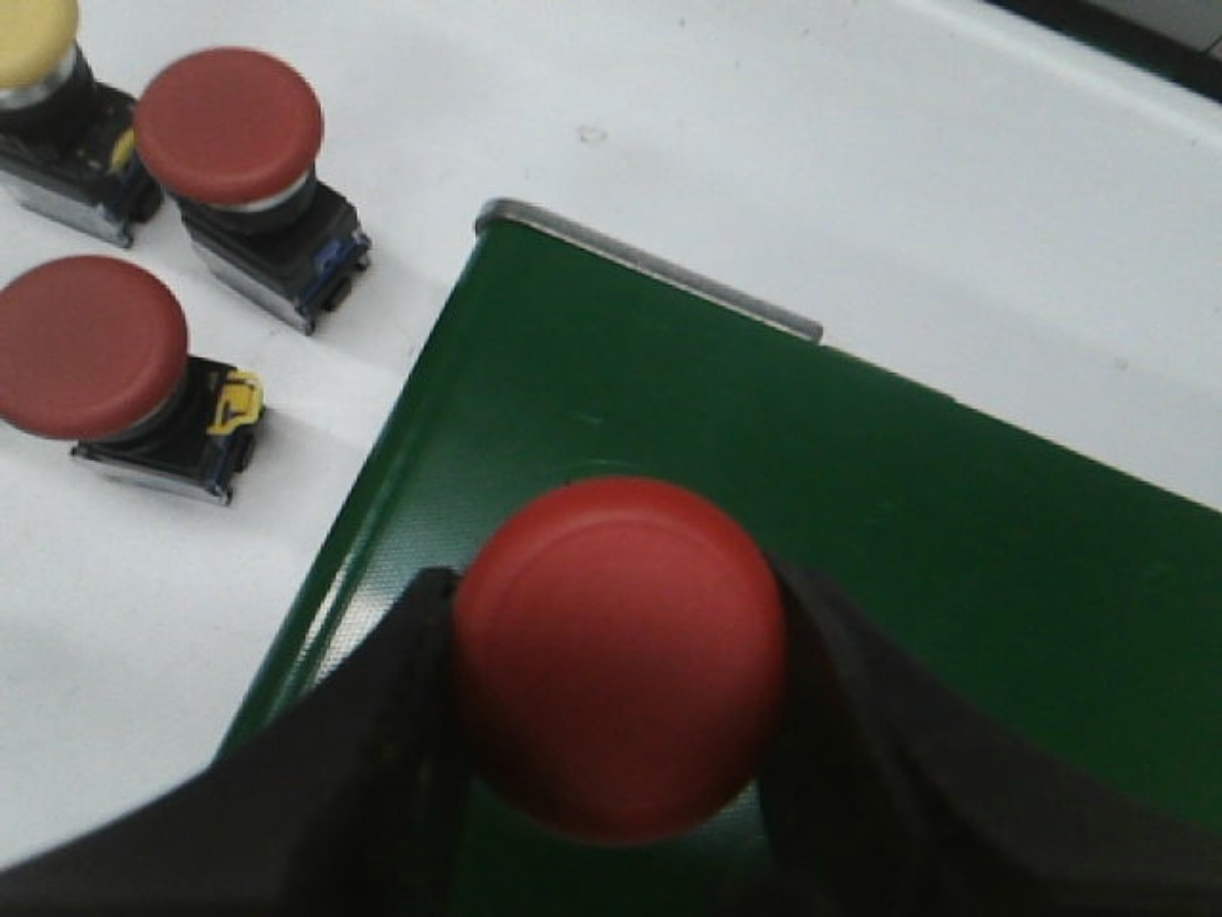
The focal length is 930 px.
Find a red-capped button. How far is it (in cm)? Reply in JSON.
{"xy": [90, 325], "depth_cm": 17.9}
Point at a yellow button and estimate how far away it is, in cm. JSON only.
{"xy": [27, 39], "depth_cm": 19.8}
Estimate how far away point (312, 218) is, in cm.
23.0
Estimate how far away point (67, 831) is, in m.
0.219
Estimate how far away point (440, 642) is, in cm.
10.6
